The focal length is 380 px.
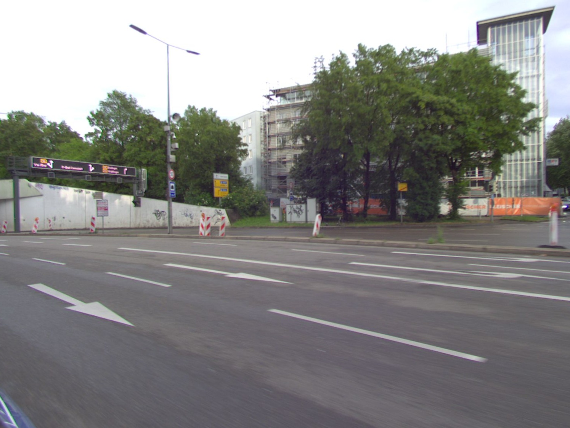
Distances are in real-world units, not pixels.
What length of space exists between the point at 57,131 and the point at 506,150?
76.9 metres

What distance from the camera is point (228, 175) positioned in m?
41.3

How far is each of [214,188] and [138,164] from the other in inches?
628

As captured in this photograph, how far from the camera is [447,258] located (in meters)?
9.73

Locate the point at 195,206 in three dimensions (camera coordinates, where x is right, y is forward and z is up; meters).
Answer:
(-9.41, 40.39, 0.77)

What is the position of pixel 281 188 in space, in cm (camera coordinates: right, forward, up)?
(-54, 6142, 398)

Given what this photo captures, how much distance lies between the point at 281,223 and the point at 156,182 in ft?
70.2

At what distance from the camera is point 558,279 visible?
21.9 feet

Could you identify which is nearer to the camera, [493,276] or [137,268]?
[493,276]

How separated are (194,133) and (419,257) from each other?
1386 inches

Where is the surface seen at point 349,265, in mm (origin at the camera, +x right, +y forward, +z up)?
(1496, 8834, -1178)

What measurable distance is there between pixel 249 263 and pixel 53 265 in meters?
5.78

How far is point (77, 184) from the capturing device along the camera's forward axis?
57.4 metres

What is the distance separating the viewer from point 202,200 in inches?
1599

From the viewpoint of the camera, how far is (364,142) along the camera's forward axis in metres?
28.4

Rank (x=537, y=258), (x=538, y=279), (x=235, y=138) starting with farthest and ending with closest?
(x=235, y=138)
(x=537, y=258)
(x=538, y=279)

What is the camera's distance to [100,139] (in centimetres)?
5452

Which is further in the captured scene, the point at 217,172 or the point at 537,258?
the point at 217,172

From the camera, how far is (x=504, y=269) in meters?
7.87

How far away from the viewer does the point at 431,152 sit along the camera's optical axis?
1089 inches

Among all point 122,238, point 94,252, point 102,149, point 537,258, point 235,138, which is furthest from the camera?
point 102,149

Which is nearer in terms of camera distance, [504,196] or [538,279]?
[538,279]

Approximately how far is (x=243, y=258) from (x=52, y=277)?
4565 millimetres
